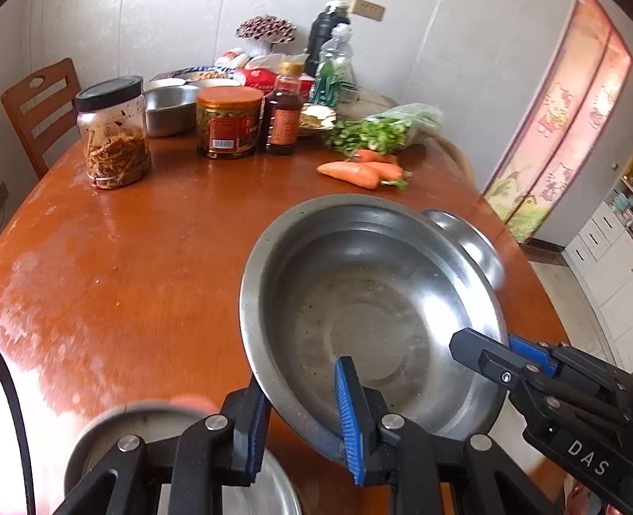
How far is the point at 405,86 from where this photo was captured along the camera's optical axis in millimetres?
1098

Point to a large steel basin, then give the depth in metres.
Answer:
[370,316], 0.166 metres

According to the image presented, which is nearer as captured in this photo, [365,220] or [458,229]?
[365,220]

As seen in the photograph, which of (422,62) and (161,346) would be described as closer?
(161,346)

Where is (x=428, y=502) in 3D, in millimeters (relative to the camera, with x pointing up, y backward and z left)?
(-52, -43, -25)

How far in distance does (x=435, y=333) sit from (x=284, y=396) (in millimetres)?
111

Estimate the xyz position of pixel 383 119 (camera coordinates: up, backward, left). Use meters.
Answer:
(0.286, -0.546, -0.138)

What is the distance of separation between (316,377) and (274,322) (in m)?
0.034

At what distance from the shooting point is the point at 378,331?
0.162m

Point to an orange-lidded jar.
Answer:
(228, 122)

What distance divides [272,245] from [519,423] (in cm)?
30.7

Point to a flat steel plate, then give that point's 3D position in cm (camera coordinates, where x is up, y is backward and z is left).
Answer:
[252,507], at (-14.1, -11.9, 3.6)

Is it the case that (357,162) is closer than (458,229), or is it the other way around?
(458,229)

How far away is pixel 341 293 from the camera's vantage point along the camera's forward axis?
6.55 inches

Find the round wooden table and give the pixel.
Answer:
(142,254)

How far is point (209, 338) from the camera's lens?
0.221 metres

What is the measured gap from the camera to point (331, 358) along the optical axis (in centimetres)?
14.4

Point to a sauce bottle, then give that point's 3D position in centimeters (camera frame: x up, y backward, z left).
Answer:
[283,110], at (21.8, -39.5, 4.7)

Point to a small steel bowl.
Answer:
(466, 239)

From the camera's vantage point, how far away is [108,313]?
210 millimetres

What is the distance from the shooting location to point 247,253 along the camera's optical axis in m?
0.294

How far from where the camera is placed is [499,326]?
143 millimetres

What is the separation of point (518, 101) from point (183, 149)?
1.644 m
